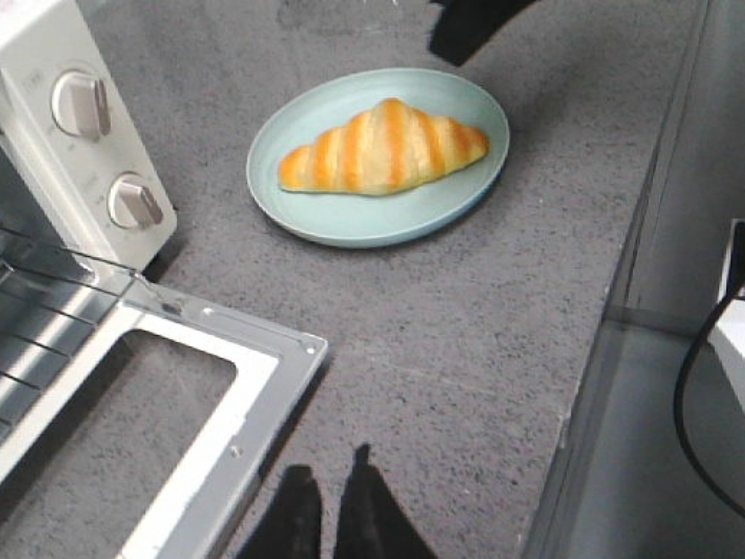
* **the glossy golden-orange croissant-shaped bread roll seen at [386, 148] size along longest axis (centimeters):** 14
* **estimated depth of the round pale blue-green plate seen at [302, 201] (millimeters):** 542
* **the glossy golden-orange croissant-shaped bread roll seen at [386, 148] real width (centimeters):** 6
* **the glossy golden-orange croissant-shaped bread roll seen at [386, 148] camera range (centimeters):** 51
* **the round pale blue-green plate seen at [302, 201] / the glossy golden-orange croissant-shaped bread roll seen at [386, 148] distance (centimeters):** 8
